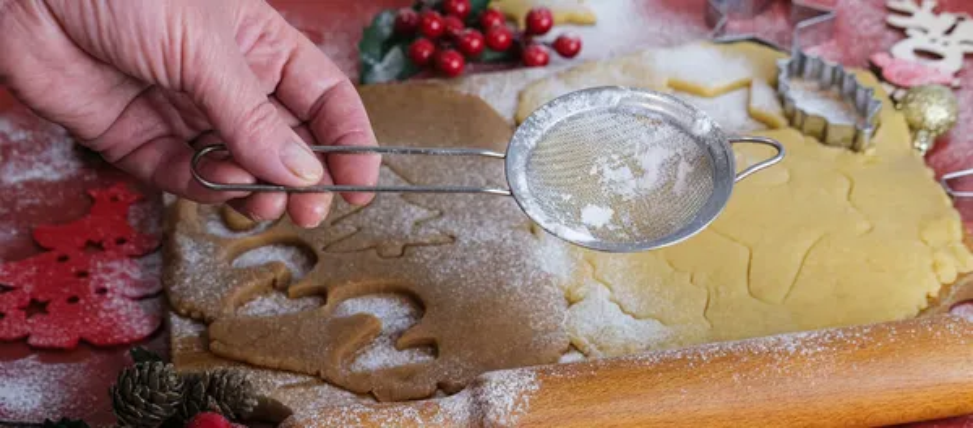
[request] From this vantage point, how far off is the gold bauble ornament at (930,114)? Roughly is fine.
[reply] roughly 75 centimeters
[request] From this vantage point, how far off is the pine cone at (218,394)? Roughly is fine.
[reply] roughly 62 centimeters
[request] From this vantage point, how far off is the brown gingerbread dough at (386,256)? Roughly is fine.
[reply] roughly 69 centimeters
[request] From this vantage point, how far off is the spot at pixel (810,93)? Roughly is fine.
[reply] roughly 77 centimeters
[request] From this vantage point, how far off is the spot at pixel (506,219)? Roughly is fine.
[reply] roughly 71 centimeters
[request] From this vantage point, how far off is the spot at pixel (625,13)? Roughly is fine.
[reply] roughly 85 centimeters
